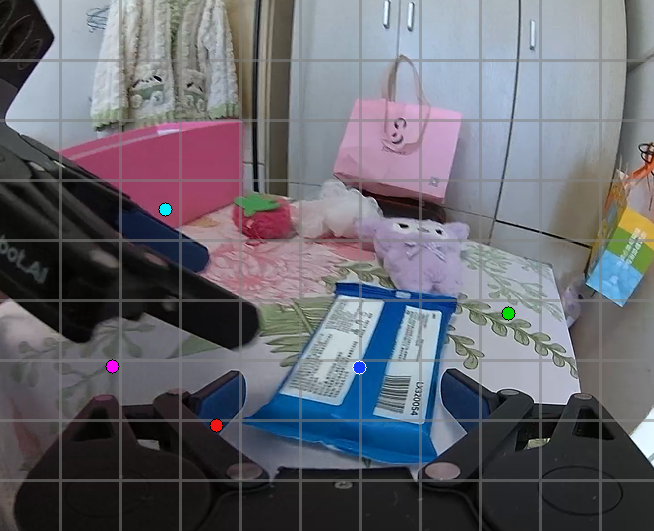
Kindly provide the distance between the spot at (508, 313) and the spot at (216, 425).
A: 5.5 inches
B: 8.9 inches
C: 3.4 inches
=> B
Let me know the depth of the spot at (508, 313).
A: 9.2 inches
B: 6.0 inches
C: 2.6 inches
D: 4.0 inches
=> A
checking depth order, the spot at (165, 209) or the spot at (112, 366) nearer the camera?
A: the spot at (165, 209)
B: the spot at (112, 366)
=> B
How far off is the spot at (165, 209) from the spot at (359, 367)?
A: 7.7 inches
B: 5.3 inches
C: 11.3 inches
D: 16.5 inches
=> C
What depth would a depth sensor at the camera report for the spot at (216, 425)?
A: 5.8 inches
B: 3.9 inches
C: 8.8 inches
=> B
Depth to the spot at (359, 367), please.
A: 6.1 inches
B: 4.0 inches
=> A
